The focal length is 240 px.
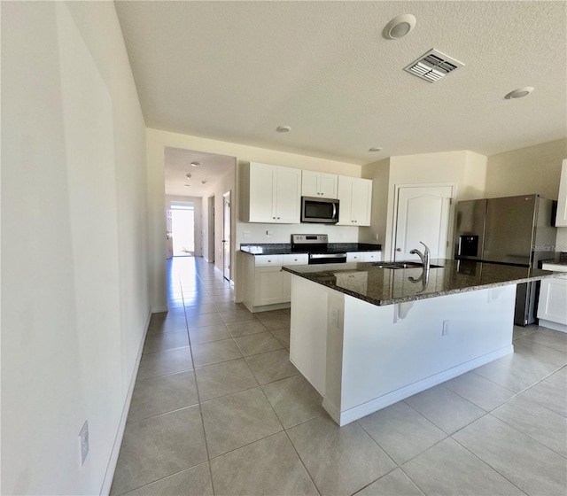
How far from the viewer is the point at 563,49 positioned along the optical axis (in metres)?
1.69

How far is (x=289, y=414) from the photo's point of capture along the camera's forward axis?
162cm

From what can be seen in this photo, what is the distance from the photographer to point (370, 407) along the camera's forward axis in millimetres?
1644

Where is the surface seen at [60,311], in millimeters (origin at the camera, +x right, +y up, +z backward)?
(-698, -198, -752)

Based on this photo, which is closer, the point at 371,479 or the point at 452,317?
the point at 371,479

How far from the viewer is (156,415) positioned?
5.20ft

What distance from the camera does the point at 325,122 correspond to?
294 cm

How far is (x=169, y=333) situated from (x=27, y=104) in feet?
8.73

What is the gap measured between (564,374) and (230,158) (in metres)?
4.79

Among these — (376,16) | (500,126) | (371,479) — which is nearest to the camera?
(371,479)

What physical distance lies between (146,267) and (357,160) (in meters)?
3.92

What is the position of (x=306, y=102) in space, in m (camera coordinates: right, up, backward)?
(0.24, 1.50, -2.48)

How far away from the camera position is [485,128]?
2992 mm

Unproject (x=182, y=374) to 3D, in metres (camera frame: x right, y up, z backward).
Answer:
(-0.86, -1.07, -2.03)

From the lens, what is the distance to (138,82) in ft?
7.20

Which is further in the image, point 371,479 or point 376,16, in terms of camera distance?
point 376,16

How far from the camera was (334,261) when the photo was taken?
3988 mm

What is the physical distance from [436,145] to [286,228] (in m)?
2.62

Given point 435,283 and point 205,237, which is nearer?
point 435,283

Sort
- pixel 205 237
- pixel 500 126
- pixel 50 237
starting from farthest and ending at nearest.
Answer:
pixel 205 237, pixel 500 126, pixel 50 237

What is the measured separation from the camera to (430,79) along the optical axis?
2037 mm

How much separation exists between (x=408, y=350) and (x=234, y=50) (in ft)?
8.40

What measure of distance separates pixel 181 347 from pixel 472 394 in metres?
2.59
